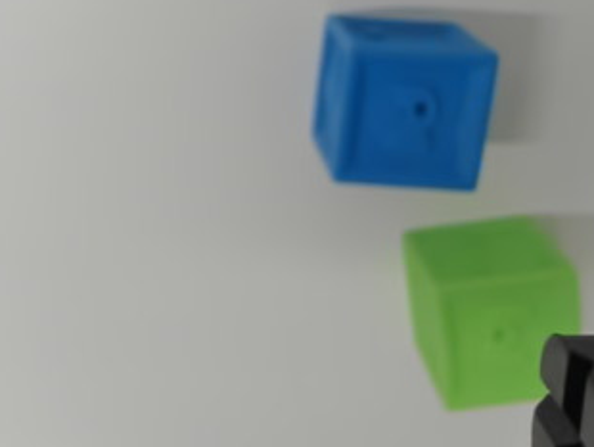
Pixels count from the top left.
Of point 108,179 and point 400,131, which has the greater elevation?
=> point 400,131
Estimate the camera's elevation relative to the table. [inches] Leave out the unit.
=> 15.6
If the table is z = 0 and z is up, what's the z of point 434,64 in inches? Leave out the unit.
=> 2.0
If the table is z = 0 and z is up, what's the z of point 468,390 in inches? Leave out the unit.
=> 2.1
